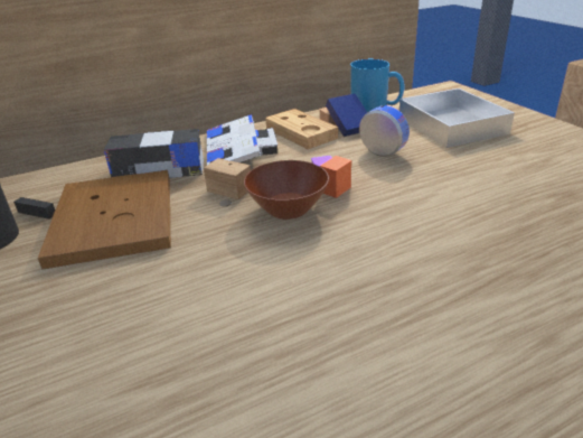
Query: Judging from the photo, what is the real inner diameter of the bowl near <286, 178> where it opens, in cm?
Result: Approx. 11.9 cm
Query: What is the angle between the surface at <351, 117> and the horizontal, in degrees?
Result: Approx. 29 degrees
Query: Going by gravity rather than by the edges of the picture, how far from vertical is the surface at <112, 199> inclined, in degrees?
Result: Approx. 90 degrees
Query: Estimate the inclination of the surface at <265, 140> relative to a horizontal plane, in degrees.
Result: Approx. 2 degrees
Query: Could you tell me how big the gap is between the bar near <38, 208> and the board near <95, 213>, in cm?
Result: Approx. 0.6 cm
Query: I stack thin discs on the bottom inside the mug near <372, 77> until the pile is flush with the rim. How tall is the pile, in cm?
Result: Approx. 9.6 cm
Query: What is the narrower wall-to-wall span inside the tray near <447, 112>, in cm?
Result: Approx. 14.0 cm
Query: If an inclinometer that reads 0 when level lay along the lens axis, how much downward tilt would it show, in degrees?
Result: Approx. 33 degrees
